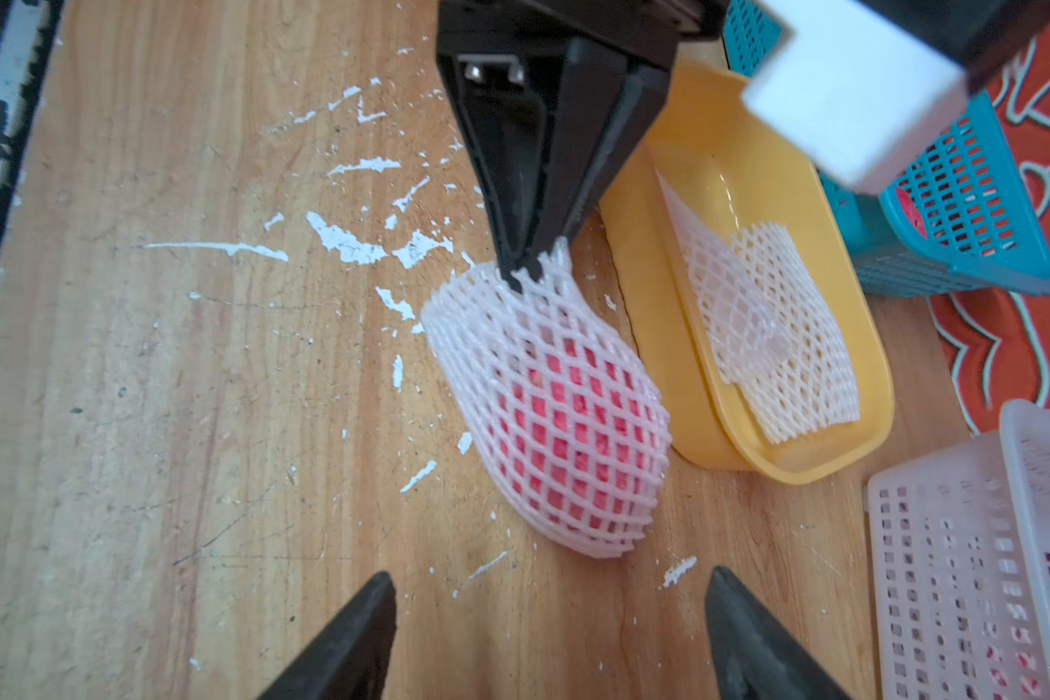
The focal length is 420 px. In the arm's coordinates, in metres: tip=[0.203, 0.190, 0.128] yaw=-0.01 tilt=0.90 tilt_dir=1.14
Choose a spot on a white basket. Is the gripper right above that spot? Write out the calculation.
White basket: at (1023, 508)
Where the gripper would land: (437, 549)
Gap right in the picture: about 0.295 m
Gap up in the picture: about 0.020 m
Picture right, in the arm's axes = (cos(yaw), sin(yaw)) = (cos(-0.01), sin(-0.01)) = (1.000, -0.010)
Picture up, in the arm's axes = (-sin(yaw), cos(yaw)) = (0.010, 1.000)
Move = gap right * picture right + gap up * picture up = 0.295 * (1.000, -0.010) + 0.020 * (0.010, 1.000) = (0.295, 0.017) m
New position = tip + move = (0.203, 0.190) + (0.295, 0.017) = (0.498, 0.207) m
Distance to move = sqrt(0.295^2 + 0.017^2) = 0.295 m
Lined up (within 0.02 m)? 0.295 >= 0.02, so no
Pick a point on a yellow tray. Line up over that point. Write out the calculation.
Yellow tray: at (735, 170)
Where the gripper would land: (437, 549)
Gap right in the picture: about 0.213 m
Gap up in the picture: about 0.265 m
Picture right, in the arm's axes = (cos(yaw), sin(yaw)) = (cos(-0.01), sin(-0.01)) = (1.000, -0.010)
Picture up, in the arm's axes = (-sin(yaw), cos(yaw)) = (0.010, 1.000)
Move = gap right * picture right + gap up * picture up = 0.213 * (1.000, -0.010) + 0.265 * (0.010, 1.000) = (0.216, 0.263) m
New position = tip + move = (0.203, 0.190) + (0.216, 0.263) = (0.419, 0.453) m
Distance to move = sqrt(0.216^2 + 0.263^2) = 0.340 m
Lined up before moving (within 0.02 m)? 0.340 >= 0.02, so no
